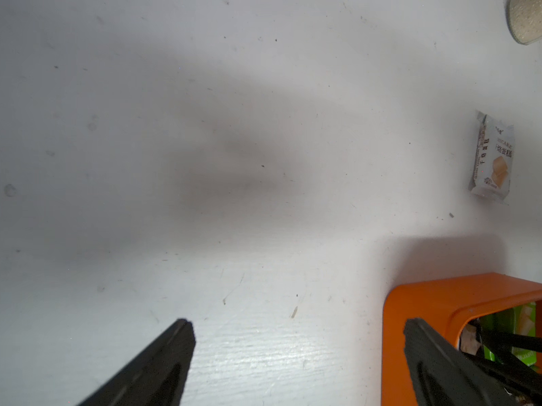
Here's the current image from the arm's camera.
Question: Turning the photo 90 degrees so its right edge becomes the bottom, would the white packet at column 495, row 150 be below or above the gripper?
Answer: Below.

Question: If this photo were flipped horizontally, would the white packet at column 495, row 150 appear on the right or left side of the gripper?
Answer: Left.

